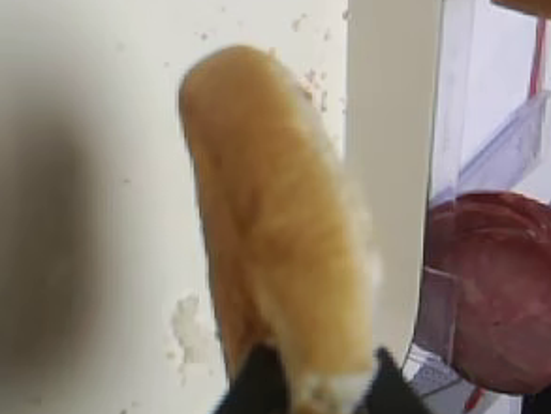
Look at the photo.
How far does the camera sit from point (459, 347)? Report lengths in metres. Leave out the unit.
=> 0.308
closest to cam between point (456, 307) and point (217, 175)?
=> point (217, 175)
point (55, 149) vs point (204, 326), which is further away
=> point (204, 326)
